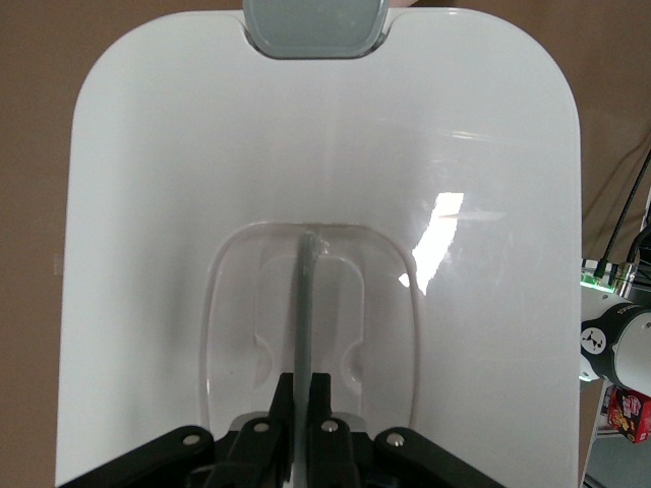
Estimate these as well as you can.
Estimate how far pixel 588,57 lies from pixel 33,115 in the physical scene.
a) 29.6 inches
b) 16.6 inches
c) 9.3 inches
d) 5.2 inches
a
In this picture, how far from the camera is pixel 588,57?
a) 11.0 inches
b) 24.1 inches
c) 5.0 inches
b
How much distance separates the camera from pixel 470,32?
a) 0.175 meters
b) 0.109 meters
a
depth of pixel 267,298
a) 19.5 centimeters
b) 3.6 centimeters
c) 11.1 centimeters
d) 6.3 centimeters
a
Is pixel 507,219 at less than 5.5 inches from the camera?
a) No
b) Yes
a
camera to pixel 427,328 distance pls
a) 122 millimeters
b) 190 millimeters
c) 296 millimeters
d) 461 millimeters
b
